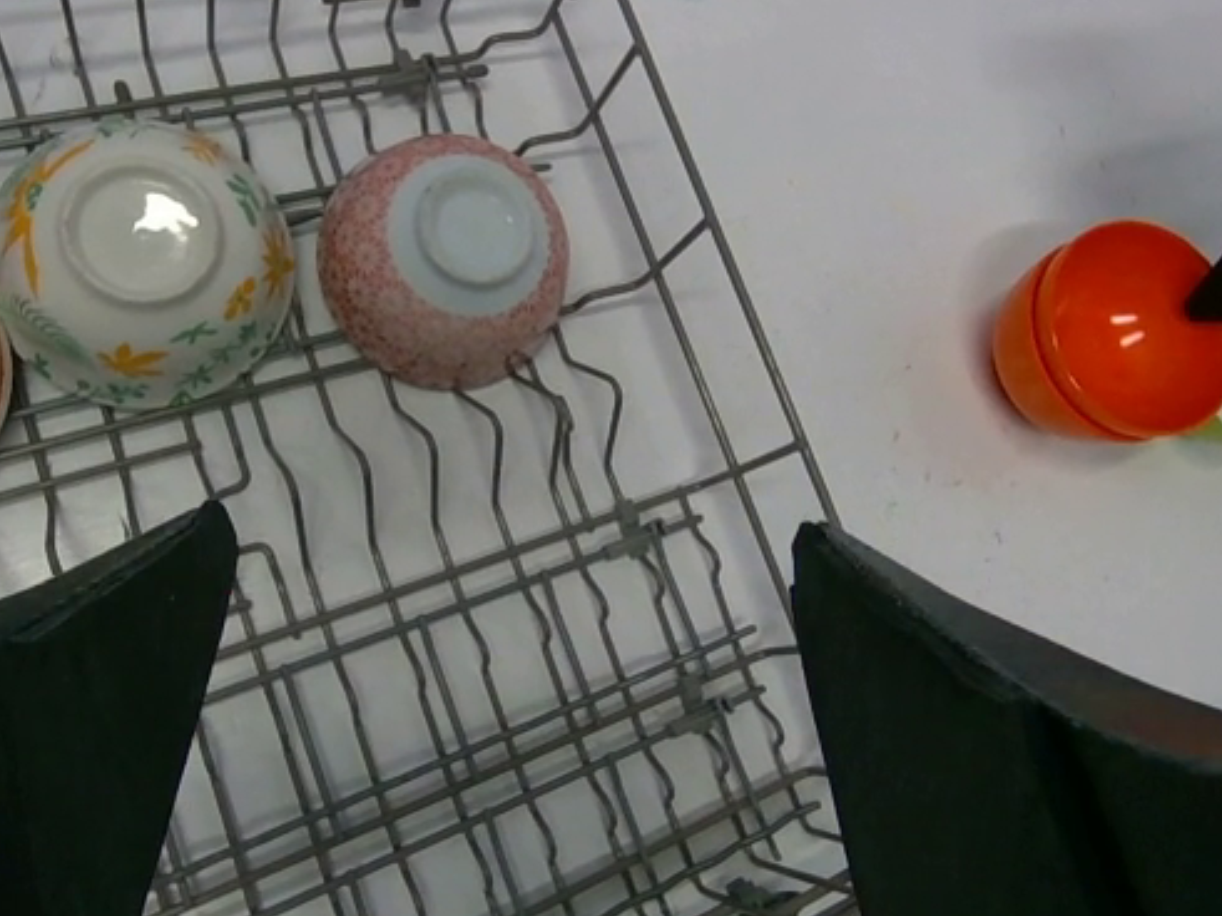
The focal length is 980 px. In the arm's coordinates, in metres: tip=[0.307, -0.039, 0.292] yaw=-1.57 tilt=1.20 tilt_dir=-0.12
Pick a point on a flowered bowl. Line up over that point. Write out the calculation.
Flowered bowl: pixel (444, 242)
Spot straight below the gripper: (338, 652)
Gap right in the picture: about 0.024 m
Gap up in the picture: about 0.159 m
Picture right, in the arm's axes = (cos(yaw), sin(yaw)) = (cos(-1.57), sin(-1.57)) = (0.001, -1.000)
Picture up, in the arm's axes = (-sin(yaw), cos(yaw)) = (1.000, 0.001)
Move = gap right * picture right + gap up * picture up = 0.024 * (0.001, -1.000) + 0.159 * (1.000, 0.001) = (0.159, -0.024) m
Target = tip + move = (0.307, -0.039) + (0.159, -0.024) = (0.466, -0.063) m
Length of the move = sqrt(0.159^2 + (-0.024)^2) = 0.161 m
Lined up before the move (within 0.02 m)? 0.161 >= 0.02, so no
